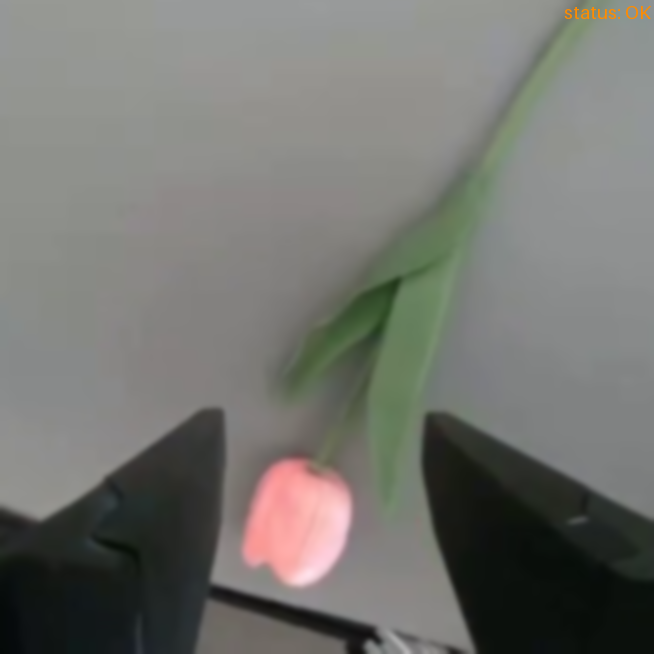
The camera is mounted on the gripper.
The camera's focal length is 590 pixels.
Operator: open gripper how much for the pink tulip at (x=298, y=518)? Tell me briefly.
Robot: It's about 3.7 cm across.
